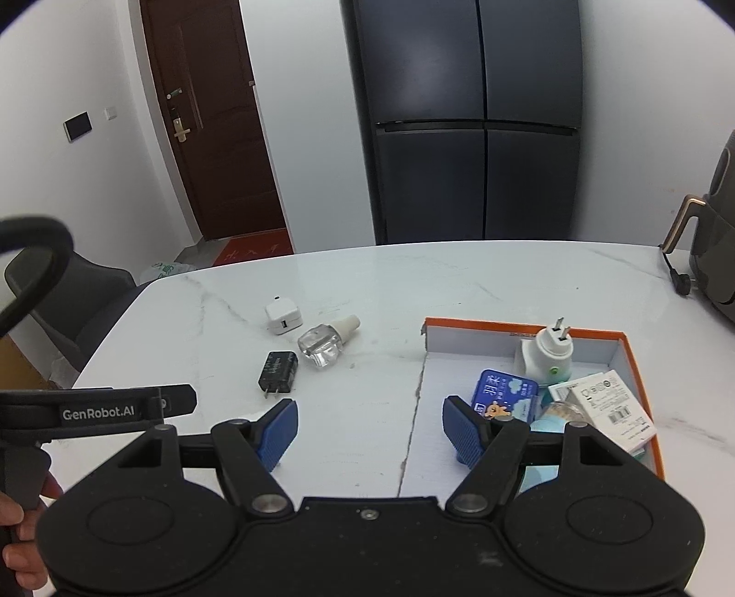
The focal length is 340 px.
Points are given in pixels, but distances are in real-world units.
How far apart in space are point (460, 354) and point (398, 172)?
39.80 inches

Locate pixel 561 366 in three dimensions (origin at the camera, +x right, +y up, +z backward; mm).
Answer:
(180, -40, -286)

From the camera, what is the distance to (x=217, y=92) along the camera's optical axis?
1.650 meters

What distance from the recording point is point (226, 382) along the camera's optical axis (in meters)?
0.386

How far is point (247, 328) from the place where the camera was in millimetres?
459

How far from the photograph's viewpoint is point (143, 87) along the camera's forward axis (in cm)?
144.4

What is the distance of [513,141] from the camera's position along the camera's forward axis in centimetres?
105.8

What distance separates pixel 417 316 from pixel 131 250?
2.020 meters

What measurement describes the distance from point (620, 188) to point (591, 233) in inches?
11.54

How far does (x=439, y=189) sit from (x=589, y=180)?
2.089ft

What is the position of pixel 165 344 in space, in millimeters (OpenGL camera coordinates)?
(-309, -31, -455)

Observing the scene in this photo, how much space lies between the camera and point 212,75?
1.565 meters

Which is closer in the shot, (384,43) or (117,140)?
(384,43)

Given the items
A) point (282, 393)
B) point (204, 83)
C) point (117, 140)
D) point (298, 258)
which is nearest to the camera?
point (282, 393)

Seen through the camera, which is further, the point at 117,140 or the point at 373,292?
the point at 117,140

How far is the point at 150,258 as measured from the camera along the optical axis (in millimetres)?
1889

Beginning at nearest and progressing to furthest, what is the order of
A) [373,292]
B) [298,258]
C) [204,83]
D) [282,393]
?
[282,393], [373,292], [298,258], [204,83]

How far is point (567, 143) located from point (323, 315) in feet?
3.957

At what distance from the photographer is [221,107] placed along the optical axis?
1718 millimetres

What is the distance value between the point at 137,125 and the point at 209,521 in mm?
2524

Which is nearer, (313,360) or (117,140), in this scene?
(313,360)

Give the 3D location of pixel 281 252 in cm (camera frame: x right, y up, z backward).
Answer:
(-55.2, 44.4, -207.1)

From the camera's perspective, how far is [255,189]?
210.8 cm
